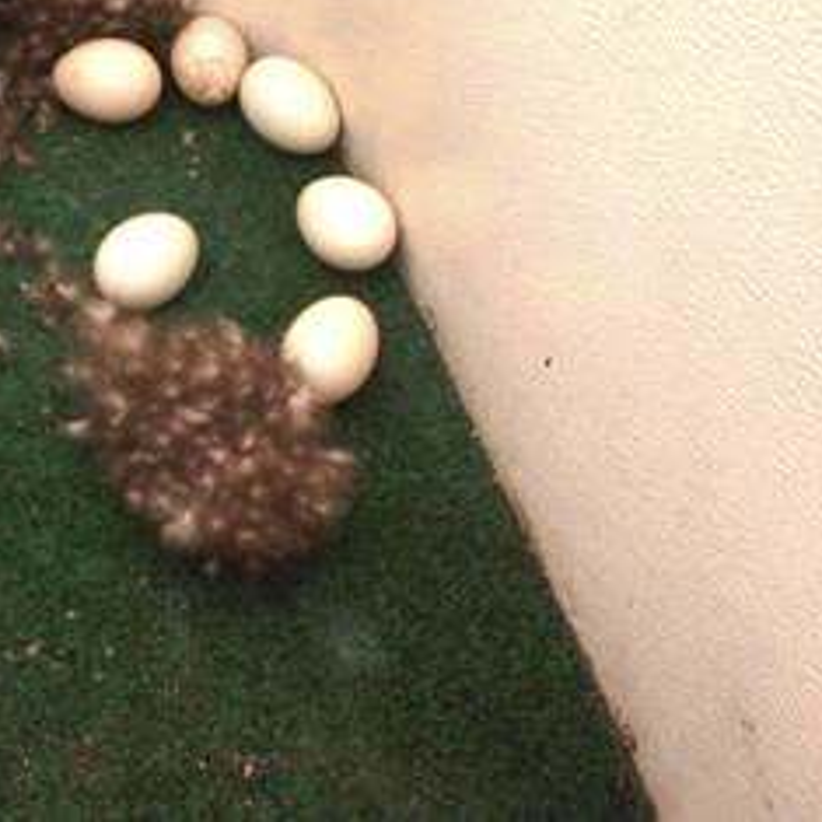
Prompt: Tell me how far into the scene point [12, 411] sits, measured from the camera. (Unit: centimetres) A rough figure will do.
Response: 128 cm.

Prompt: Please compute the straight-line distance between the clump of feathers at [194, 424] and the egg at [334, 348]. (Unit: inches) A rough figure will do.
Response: 4 in.

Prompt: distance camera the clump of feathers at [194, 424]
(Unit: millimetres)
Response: 1225 mm.

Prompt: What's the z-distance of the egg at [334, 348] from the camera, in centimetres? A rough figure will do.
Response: 126 cm.

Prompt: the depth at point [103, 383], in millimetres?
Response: 1258 mm.

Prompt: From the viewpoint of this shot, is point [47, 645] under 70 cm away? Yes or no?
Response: No.

